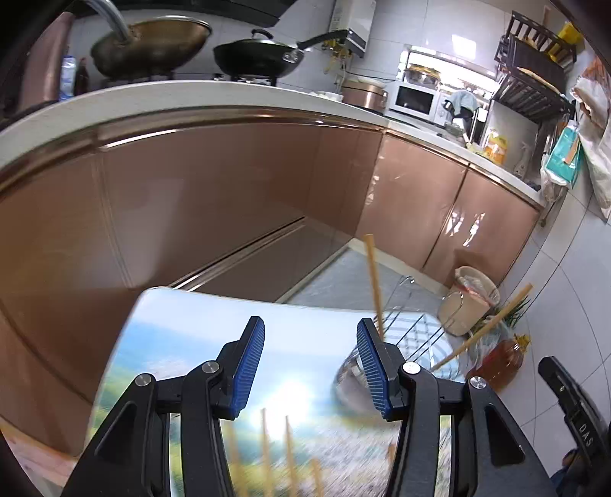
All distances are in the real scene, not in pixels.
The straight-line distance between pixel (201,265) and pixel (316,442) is 16 in.
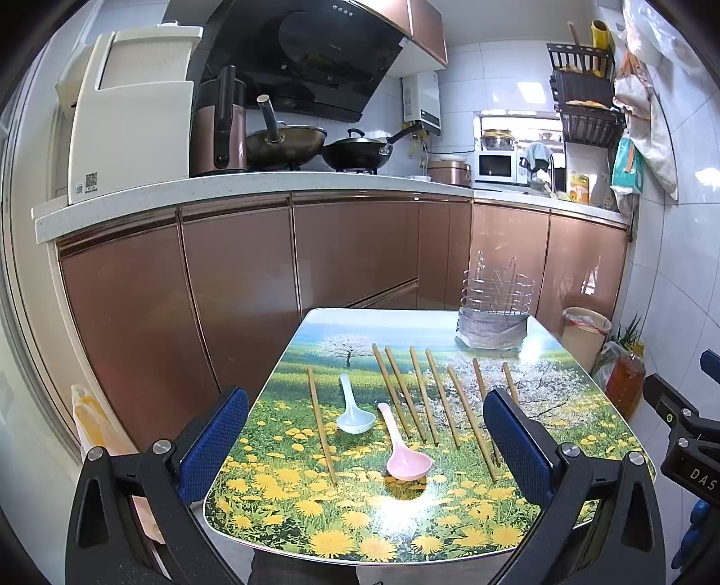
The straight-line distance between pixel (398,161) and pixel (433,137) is 19 in.
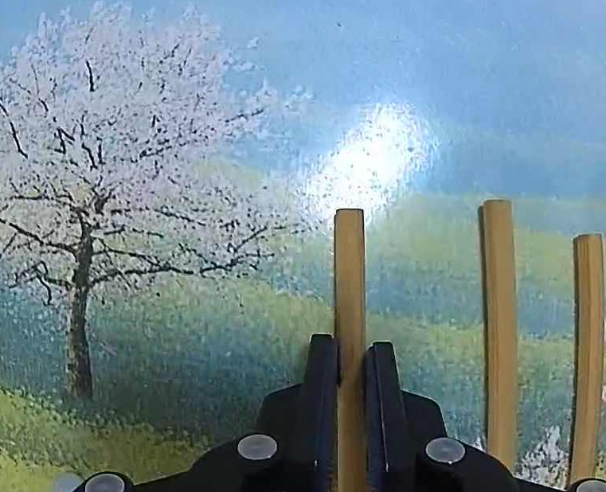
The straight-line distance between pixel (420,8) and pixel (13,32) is 5 in.
